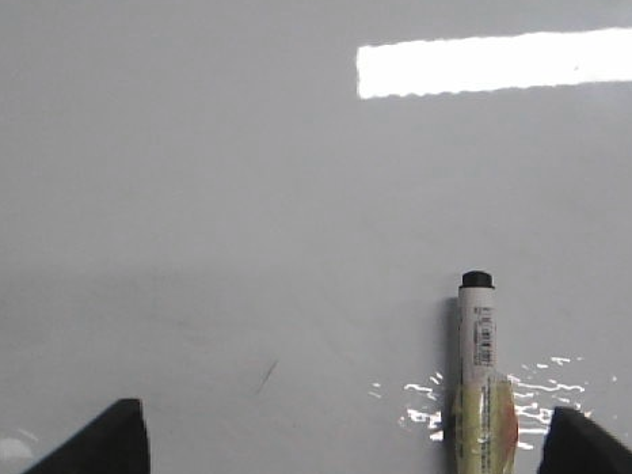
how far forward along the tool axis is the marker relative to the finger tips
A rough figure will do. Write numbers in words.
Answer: fourteen centimetres
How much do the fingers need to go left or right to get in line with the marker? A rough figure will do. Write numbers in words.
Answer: right by six centimetres
